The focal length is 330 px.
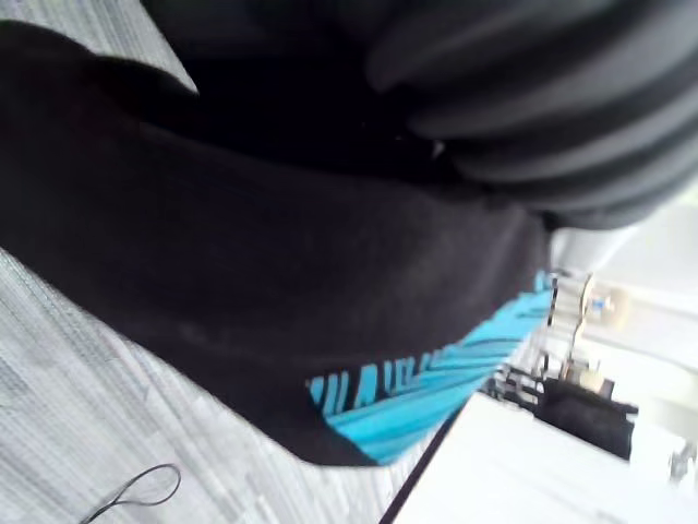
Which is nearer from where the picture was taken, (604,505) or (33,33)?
(33,33)

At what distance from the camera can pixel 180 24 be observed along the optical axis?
70 mm

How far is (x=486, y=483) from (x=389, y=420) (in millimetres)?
2167

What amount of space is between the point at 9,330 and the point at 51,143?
30.81 inches

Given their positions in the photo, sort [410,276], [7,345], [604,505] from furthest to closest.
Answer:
[604,505] > [7,345] > [410,276]

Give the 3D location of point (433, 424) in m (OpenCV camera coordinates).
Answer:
(0.015, 0.031, 0.067)

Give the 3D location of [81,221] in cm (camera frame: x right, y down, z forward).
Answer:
(-6.1, -1.1, 7.2)

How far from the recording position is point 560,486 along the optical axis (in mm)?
1769

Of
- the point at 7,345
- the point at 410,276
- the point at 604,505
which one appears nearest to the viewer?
the point at 410,276

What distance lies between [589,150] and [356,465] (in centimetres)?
8.1

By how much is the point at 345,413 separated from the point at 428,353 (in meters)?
0.02

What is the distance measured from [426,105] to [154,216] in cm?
6.1

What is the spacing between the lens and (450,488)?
5.778 ft

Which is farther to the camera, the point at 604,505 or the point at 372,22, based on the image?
the point at 604,505

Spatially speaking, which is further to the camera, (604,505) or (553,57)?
(604,505)

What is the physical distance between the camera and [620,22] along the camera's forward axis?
0.109 feet

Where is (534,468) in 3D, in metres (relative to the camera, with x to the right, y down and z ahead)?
(0.984, 1.100, 1.848)

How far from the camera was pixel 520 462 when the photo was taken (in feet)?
6.19

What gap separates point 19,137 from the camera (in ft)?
0.24

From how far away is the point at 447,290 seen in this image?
5.8cm

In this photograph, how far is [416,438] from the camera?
68 millimetres

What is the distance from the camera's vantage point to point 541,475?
1.82m

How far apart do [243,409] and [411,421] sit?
0.106 ft
